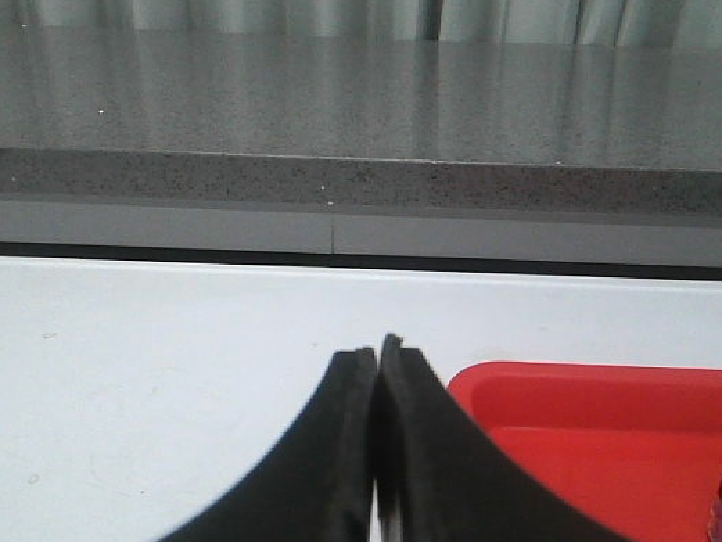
Prompt: In this picture, how far from the camera is the point at (570, 516)? Report lengths in cm. Number only.
Response: 6.9

Prompt: I'd like to know the distance between the point at (424, 251) and the point at (345, 526). Report lengths in cm. Number only.
Response: 50.7

Prompt: What's the range from the camera to the point at (7, 155)? Report lengths in cm. Number only.
Response: 53.7

